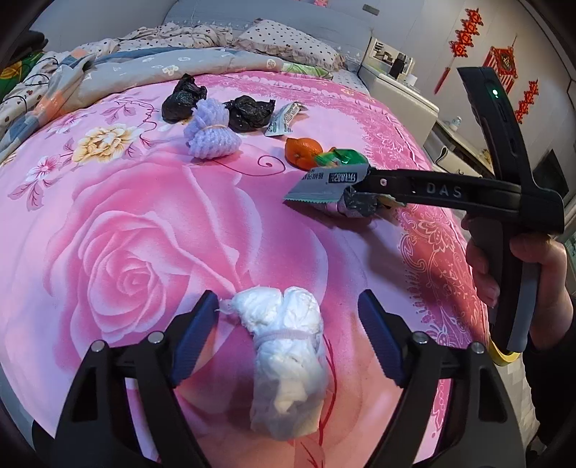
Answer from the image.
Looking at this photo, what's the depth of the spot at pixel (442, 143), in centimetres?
Estimated at 156.8cm.
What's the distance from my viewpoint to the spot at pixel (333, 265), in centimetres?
16.5cm or so.
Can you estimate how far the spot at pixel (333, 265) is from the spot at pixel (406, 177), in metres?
Around 0.083m.
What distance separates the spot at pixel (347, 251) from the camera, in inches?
7.0in, roughly.
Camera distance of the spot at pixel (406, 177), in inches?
Looks like 4.9in.
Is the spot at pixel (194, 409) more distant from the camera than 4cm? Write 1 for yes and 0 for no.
1
